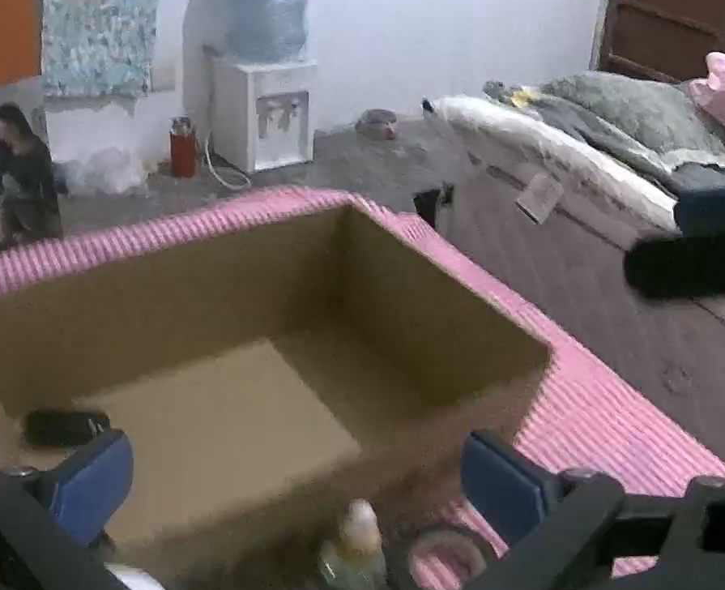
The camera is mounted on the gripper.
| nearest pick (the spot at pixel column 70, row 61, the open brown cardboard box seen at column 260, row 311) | open brown cardboard box seen at column 260, row 311 |
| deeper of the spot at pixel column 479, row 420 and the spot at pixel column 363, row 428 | spot at pixel column 363, row 428 |
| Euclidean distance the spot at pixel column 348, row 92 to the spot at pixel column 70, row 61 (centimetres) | 104.4 |
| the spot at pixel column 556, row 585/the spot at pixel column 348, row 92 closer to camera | spot at pixel column 556, row 585 |
